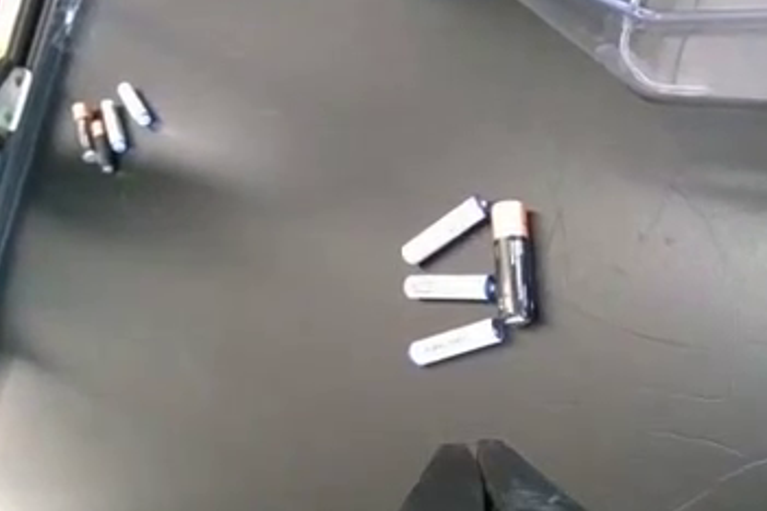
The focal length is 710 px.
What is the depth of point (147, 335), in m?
0.445
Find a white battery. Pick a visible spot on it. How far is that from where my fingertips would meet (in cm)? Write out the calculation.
Where the fingertips would meet: at (465, 477), depth ≈ 10.9 cm
White battery: at (464, 219), depth ≈ 30.4 cm
Forward = object depth - fingertip depth = 30.4 - 10.9 = 19.5 cm
Right of the fingertips ≈ 1.8 cm
Down from the fingertips ≈ -7.7 cm
Total distance = sqrt(forward^2 + right^2 + down^2) = sqrt(19.5^2 + 1.8^2 + (-7.7)^2) = 21.0 cm
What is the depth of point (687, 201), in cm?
25.3
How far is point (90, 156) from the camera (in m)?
0.513
